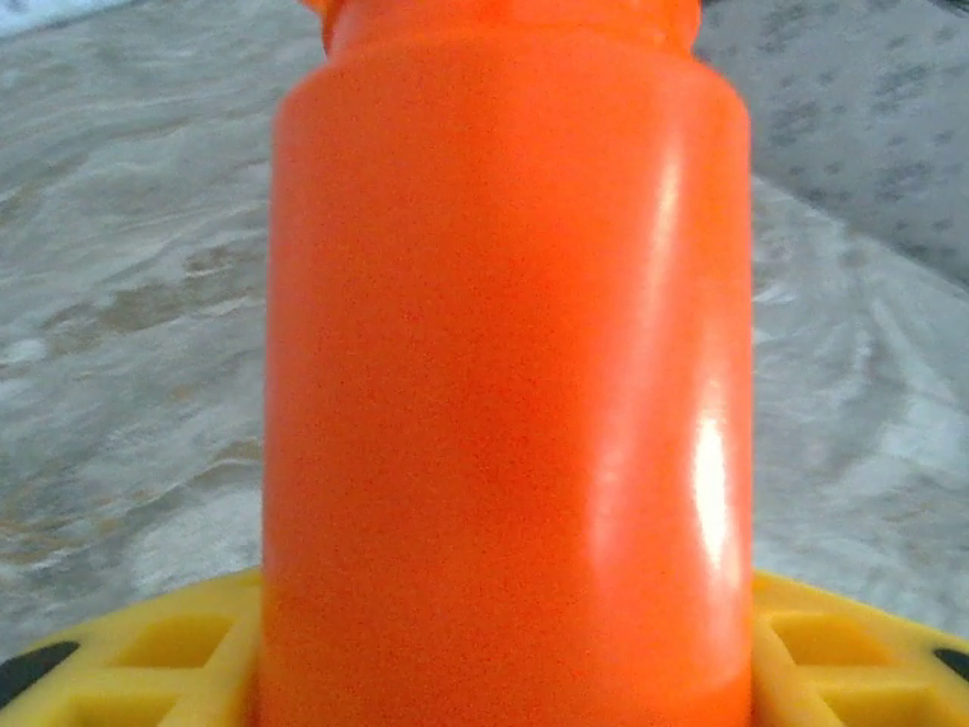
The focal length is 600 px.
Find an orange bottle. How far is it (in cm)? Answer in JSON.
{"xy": [500, 380], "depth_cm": 5.1}
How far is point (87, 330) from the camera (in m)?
0.27
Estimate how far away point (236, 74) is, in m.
0.42
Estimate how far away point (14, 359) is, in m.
0.25
